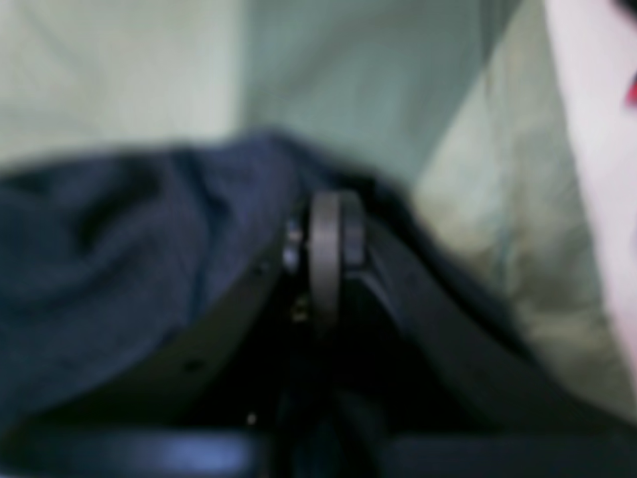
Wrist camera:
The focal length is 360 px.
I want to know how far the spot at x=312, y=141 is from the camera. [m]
approx. 0.158 m

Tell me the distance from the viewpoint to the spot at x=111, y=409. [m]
approx. 0.049 m

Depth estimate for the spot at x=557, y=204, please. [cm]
approx. 17.7 cm

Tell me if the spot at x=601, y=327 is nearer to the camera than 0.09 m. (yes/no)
no

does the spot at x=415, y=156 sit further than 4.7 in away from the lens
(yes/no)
yes

